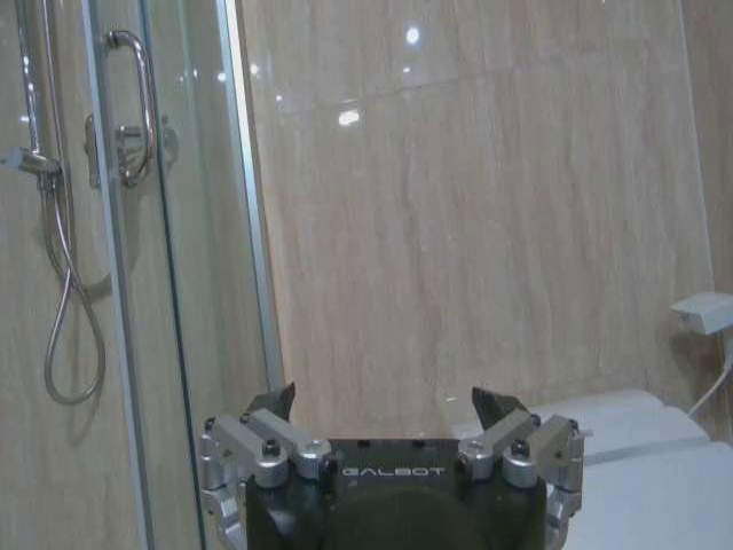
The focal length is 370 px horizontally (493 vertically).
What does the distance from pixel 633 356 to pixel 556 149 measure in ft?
1.373

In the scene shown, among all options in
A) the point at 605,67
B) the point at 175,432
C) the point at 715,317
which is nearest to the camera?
the point at 175,432

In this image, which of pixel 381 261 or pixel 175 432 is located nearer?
pixel 175 432

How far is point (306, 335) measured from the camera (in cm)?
91.5

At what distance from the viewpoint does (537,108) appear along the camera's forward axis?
92.5cm

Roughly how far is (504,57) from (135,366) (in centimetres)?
93.5

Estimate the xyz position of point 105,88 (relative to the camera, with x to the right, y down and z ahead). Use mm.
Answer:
(-341, -188, 484)

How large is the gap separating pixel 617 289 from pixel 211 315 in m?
0.913

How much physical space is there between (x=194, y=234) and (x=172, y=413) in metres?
0.234

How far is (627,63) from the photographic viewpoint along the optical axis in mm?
926

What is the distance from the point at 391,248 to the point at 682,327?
712mm

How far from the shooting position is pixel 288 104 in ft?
3.058

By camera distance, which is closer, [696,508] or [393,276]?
[696,508]

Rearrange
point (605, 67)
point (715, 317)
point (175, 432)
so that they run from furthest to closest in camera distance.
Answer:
point (605, 67) > point (715, 317) > point (175, 432)

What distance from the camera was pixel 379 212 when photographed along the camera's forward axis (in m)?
0.920

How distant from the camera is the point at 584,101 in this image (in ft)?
3.028

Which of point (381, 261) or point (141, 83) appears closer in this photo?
point (141, 83)

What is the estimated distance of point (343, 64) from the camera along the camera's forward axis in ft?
3.044

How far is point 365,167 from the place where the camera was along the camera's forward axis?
0.925 meters

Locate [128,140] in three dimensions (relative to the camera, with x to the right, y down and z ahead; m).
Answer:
(-0.326, -0.144, 0.506)

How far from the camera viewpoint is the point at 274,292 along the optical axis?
36.50 inches

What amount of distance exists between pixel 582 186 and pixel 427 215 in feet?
1.270

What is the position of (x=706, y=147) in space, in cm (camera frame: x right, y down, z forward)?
(83.4, -24.8, 90.4)
